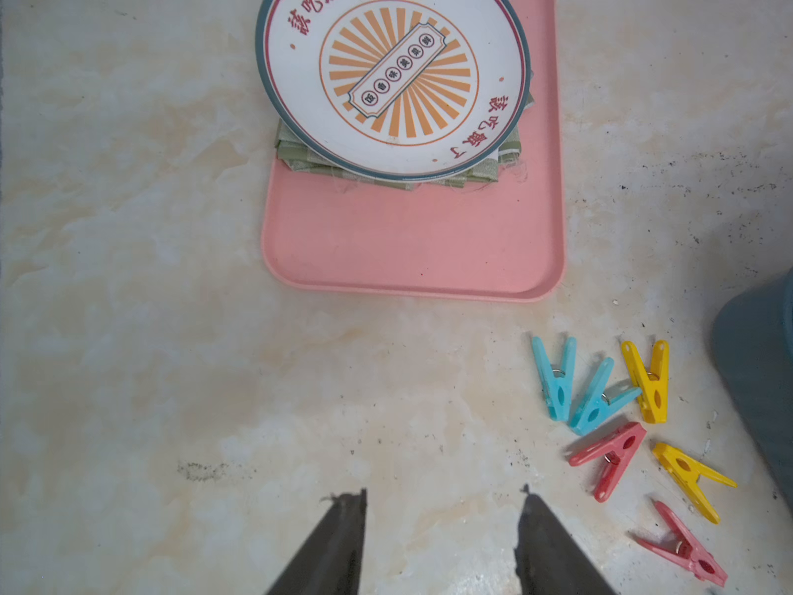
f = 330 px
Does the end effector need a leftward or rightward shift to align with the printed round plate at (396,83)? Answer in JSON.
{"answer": "left"}
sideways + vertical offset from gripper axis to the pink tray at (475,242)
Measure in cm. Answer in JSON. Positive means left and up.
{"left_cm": -4, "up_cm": 2}
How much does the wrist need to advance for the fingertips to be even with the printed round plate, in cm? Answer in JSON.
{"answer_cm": 24}
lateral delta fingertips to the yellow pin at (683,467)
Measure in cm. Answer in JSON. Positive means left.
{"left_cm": -17}
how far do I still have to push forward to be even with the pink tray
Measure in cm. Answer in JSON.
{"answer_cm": 19}
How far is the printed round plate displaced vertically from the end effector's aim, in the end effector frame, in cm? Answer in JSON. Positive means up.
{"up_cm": 12}
